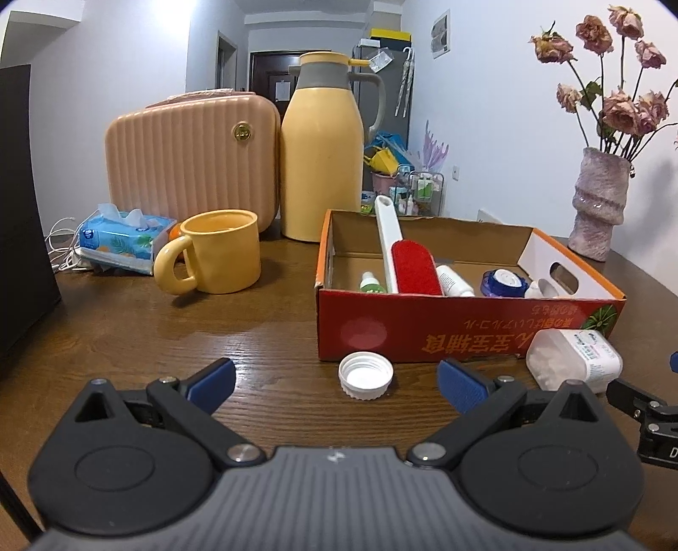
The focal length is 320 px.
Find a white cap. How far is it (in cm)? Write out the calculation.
Pixel: (365, 374)
Edge pixels: (338, 375), (392, 375)
Size in the image = 392 - 338 = 54 px
Physical size ~ 4.1 cm
Distance from the camera = focal length * physical size / size in the image = 320 * 4.1 / 54 = 24.3 cm
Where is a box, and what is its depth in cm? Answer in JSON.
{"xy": [406, 328], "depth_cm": 24.3}
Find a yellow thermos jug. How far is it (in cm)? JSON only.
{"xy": [321, 138], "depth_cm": 44.2}
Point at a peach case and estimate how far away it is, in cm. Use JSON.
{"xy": [177, 161], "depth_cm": 42.8}
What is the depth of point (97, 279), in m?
0.372
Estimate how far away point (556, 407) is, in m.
0.071
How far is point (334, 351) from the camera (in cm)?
25.7
